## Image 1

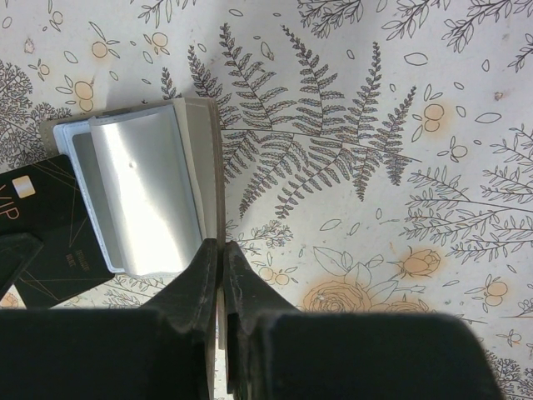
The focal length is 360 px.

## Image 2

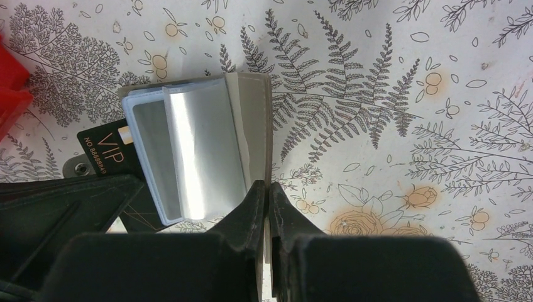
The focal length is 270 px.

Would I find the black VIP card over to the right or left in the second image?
Left.
